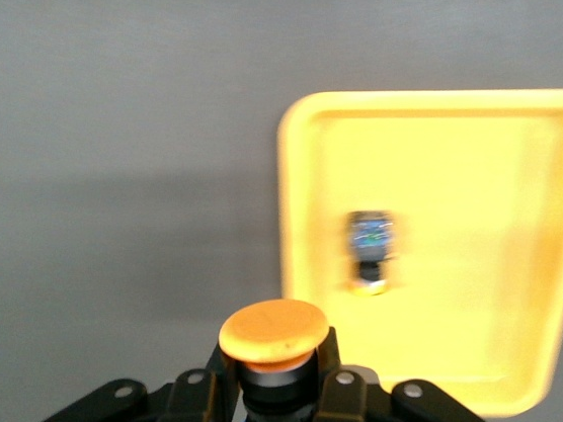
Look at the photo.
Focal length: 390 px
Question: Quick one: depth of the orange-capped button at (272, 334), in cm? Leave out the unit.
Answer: 13.4

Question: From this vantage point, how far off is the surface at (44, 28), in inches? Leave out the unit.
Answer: 13.4

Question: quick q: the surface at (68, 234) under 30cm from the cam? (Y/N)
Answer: N

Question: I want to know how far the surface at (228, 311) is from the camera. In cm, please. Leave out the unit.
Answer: 41.6

